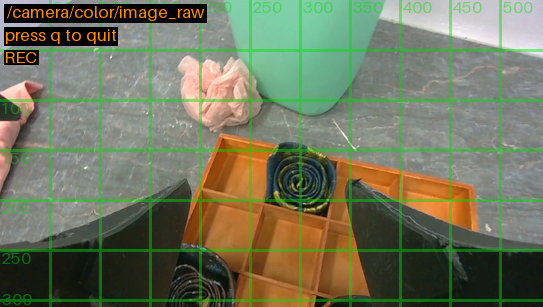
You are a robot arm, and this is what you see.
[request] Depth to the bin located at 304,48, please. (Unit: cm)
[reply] about 33.5 cm
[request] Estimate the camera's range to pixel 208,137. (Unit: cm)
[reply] about 45.9 cm
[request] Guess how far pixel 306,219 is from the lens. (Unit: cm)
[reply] about 34.9 cm
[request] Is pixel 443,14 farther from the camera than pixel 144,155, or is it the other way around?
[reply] pixel 443,14
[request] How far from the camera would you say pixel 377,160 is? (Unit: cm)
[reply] about 42.4 cm
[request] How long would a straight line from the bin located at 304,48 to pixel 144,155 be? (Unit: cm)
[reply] about 30.1 cm
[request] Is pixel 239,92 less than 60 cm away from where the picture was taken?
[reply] yep
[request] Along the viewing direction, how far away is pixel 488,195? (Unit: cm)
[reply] about 39.0 cm
